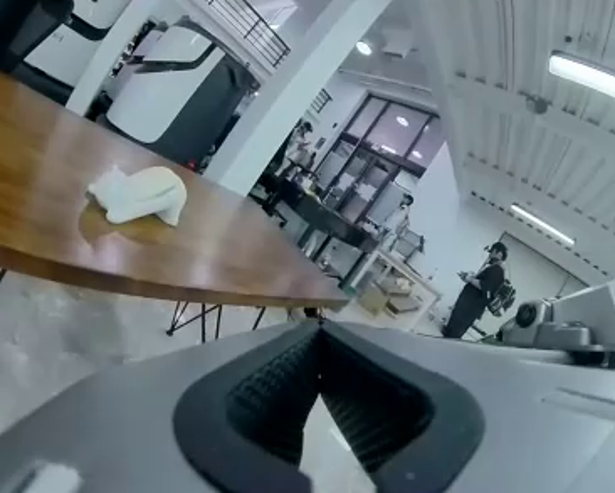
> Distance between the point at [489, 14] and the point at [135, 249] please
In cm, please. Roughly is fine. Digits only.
256
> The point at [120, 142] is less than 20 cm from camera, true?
No
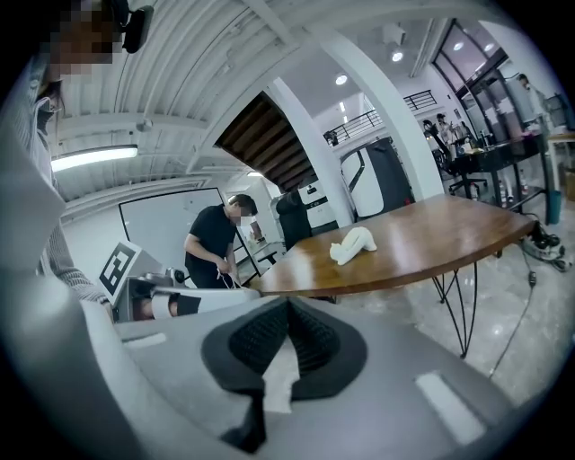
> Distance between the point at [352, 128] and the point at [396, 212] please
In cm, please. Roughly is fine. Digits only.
673
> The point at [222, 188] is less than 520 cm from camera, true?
Yes
